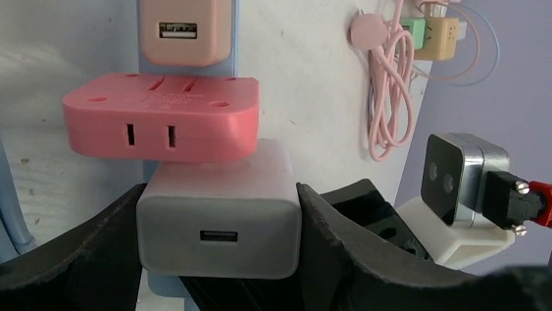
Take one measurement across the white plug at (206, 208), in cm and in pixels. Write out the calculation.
Actual span ≈ 5.1 cm
Edges: (137, 208), (300, 208)
Span in the image = 300 − 137 = 163 px
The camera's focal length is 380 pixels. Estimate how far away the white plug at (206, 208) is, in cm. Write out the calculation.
Depth = focal length × actual span ÷ span in the image = 380 × 5.1 ÷ 163 = 11.9 cm
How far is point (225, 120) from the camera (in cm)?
11.4
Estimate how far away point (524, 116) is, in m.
0.639
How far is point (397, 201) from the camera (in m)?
0.703
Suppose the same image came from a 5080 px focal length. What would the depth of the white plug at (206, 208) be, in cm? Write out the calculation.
Depth = focal length × actual span ÷ span in the image = 5080 × 5.1 ÷ 163 = 158.9 cm
